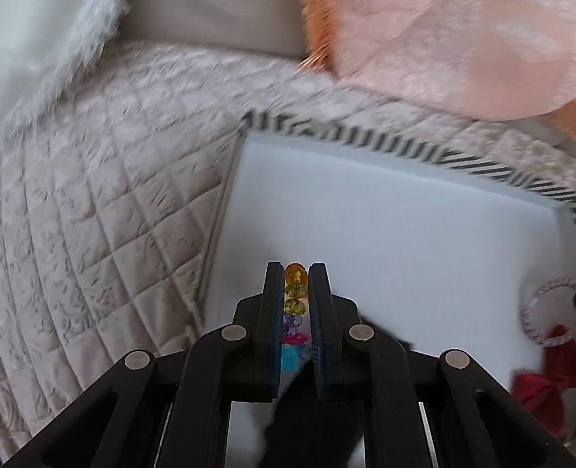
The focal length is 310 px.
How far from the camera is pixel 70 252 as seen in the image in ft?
0.589

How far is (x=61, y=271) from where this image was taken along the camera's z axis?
174mm

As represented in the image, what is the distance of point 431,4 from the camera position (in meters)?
0.189

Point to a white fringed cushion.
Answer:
(9,4)

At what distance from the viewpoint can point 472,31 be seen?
8.09 inches

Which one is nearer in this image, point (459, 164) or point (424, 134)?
point (459, 164)

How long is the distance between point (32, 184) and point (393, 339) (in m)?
0.273

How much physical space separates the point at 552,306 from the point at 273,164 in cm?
26.8

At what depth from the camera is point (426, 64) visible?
24.9 cm

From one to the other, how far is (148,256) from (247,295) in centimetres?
7.0

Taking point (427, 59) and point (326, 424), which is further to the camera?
point (427, 59)

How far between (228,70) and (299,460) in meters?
0.320

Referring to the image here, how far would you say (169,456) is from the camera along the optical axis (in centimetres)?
4.4

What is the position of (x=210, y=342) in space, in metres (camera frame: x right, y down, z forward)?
(-0.020, 0.029, 0.077)

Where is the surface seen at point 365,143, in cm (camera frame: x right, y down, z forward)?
(5.5, -6.3, 20.9)

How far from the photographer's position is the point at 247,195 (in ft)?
0.674

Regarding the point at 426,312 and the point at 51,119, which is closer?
the point at 426,312

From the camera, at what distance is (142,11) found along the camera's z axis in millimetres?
265

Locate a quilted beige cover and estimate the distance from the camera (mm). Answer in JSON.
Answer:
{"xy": [70, 222], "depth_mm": 187}
